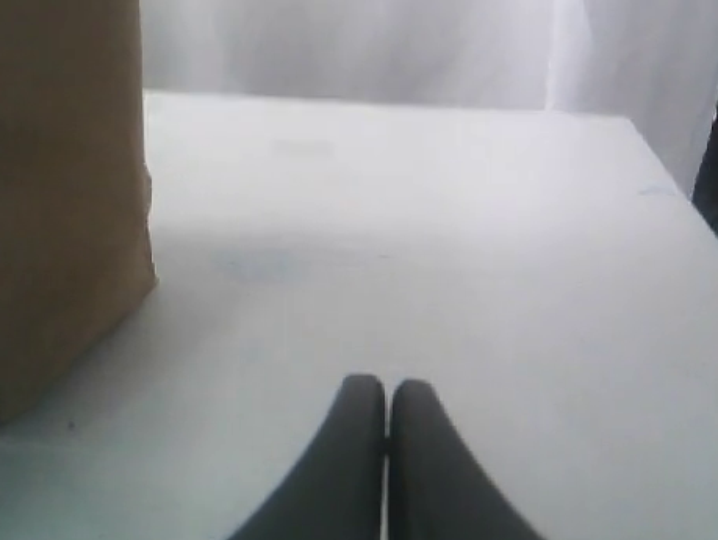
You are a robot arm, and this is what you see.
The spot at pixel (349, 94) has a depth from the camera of 81.8 cm.
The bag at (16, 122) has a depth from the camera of 32.2 cm.
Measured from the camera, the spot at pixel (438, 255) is 52.2 cm away.
